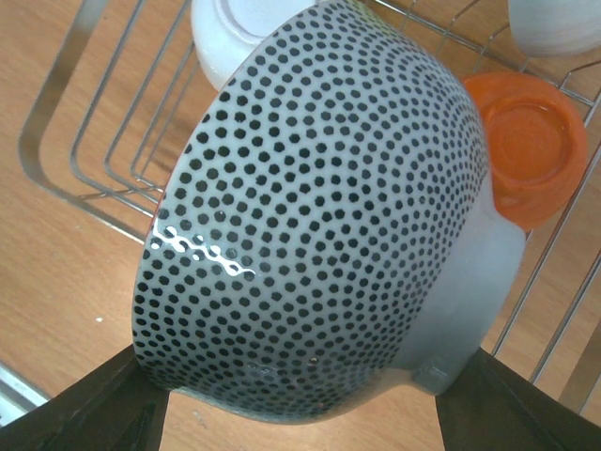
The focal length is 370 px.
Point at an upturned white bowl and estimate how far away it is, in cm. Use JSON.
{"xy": [235, 38], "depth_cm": 21.2}
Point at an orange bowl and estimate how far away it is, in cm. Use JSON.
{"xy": [531, 141], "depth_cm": 20.5}
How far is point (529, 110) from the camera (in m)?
0.204
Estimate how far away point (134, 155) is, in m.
0.293
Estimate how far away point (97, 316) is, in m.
0.294
